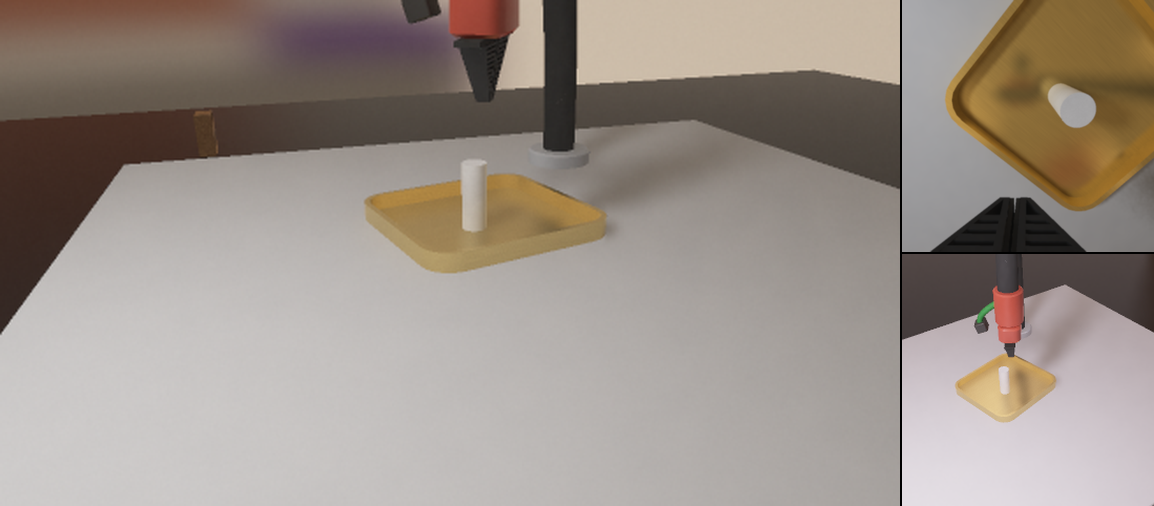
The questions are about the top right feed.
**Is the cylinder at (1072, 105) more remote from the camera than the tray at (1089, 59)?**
No.

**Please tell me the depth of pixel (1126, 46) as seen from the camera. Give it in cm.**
Approximately 20.5 centimetres.

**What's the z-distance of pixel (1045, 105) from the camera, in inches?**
Approximately 8.7 inches.

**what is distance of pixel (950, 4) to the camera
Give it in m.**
Approximately 0.192 metres.

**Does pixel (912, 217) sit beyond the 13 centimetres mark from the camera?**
Yes.

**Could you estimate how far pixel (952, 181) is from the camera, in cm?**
Approximately 25.0 centimetres.

